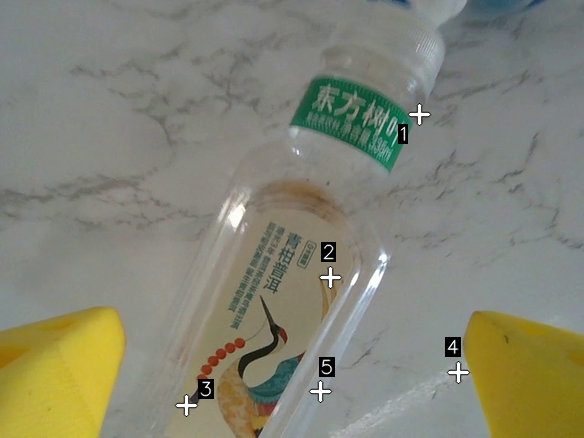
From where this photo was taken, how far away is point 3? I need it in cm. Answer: 10.2 cm
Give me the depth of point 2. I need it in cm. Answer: 10.3 cm
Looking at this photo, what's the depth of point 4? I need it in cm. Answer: 16.7 cm
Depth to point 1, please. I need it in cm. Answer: 15.9 cm
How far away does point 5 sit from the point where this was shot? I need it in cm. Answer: 16.5 cm
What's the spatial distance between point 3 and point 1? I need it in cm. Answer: 14.5 cm
